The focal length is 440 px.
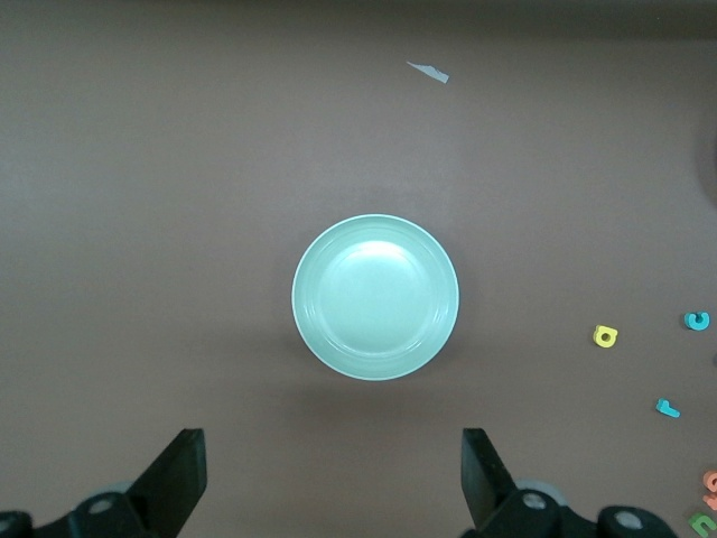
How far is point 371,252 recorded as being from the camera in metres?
0.533

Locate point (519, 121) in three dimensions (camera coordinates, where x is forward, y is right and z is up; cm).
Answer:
(52.7, 19.2, 18.6)

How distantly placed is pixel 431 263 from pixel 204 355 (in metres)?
0.309

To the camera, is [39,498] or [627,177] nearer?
[627,177]

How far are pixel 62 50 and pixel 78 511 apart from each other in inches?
25.00

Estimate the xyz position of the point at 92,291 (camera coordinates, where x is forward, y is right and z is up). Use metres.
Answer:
(0.552, -0.345, -0.023)

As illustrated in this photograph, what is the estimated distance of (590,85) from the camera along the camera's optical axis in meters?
0.523

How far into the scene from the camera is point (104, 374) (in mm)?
556

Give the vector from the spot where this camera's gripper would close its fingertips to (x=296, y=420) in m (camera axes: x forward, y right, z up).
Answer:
(0.386, -0.073, -0.124)

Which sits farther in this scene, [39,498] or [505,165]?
[39,498]

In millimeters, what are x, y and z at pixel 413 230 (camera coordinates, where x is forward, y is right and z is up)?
(518, 62, 52)

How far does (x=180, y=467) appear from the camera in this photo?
0.129 metres

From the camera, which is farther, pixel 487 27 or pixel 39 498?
pixel 39 498

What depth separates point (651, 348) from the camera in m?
0.533

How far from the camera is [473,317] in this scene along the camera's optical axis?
21.20 inches

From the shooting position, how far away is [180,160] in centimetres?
54.2

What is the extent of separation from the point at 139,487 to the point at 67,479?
1.944ft

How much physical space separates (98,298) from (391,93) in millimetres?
452

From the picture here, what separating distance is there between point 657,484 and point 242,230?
0.609m

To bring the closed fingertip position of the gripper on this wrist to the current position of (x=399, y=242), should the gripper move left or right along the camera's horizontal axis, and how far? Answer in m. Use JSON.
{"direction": "right", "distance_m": 0.056}

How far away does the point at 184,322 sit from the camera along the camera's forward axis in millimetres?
550

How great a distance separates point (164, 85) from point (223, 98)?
0.254ft

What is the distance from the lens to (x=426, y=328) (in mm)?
529

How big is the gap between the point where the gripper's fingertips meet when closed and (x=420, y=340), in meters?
0.373

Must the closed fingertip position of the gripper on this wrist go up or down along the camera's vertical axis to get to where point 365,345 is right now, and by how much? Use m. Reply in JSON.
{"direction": "down", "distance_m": 0.026}
